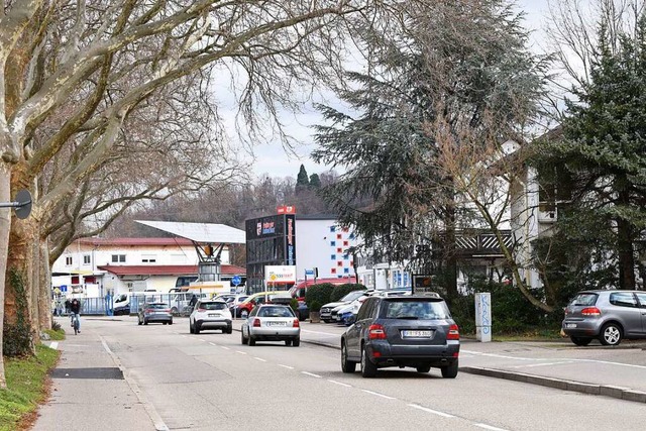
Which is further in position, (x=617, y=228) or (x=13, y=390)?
(x=617, y=228)

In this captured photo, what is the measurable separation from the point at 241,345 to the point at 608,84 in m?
15.7

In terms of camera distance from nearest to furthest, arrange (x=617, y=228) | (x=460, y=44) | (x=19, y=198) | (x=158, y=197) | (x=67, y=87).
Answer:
1. (x=19, y=198)
2. (x=67, y=87)
3. (x=460, y=44)
4. (x=617, y=228)
5. (x=158, y=197)

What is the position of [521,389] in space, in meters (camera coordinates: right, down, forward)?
(3.56, 3.11, 19.00)

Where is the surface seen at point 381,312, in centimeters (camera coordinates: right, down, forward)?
(116, 194, 2120)

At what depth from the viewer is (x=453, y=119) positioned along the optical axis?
138ft

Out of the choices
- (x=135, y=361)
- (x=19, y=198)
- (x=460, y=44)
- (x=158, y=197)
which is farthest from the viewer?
(x=158, y=197)

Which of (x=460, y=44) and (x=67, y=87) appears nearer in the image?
(x=67, y=87)

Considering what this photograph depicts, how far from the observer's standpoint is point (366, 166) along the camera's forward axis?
4388 cm

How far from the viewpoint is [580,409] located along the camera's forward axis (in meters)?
15.0

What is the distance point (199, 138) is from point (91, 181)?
16172 millimetres

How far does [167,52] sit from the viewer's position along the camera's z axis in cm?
2159

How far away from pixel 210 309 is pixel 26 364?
90.5 ft

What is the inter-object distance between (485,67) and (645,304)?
13952 millimetres

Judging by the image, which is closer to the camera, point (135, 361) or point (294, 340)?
point (135, 361)

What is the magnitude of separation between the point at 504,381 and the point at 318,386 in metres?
4.10

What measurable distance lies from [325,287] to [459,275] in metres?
19.0

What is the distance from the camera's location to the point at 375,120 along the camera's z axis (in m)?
43.6

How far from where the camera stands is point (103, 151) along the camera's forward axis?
21562 millimetres

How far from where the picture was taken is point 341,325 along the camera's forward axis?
181 feet

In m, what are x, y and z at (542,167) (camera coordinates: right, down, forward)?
(7.40, -1.63, 35.69)

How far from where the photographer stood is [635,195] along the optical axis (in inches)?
1373

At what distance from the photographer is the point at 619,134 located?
3375 centimetres
